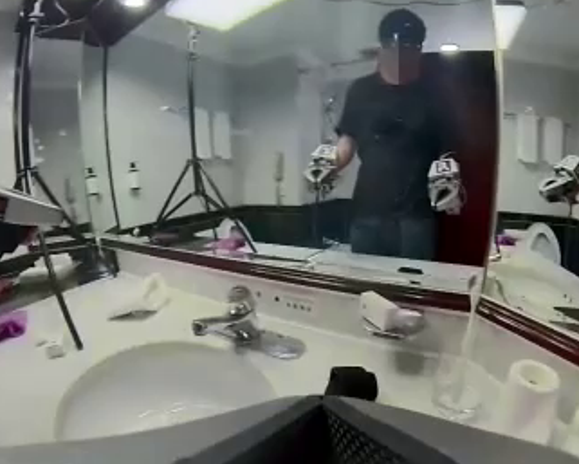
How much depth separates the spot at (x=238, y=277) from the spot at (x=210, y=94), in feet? Just about 4.4 ft.
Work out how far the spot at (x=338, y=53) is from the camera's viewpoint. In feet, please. Approximately 6.5 ft.
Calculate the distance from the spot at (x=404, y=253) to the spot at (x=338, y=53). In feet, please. It's about 5.9 ft.
